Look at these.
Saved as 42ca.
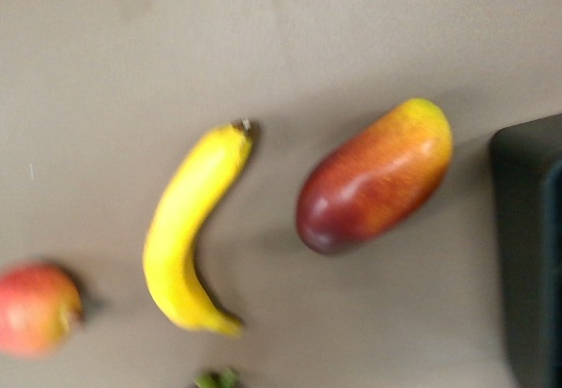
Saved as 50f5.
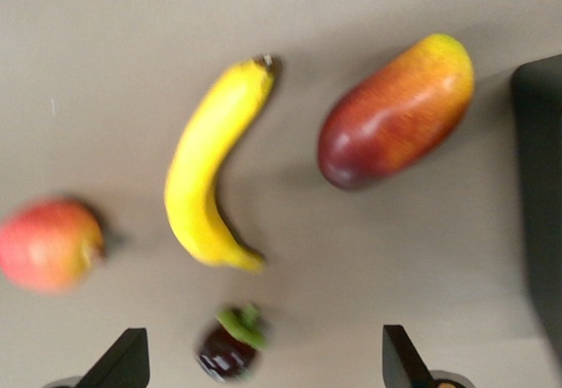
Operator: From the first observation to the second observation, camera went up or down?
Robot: Down
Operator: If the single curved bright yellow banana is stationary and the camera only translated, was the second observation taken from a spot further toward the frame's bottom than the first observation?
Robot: Yes
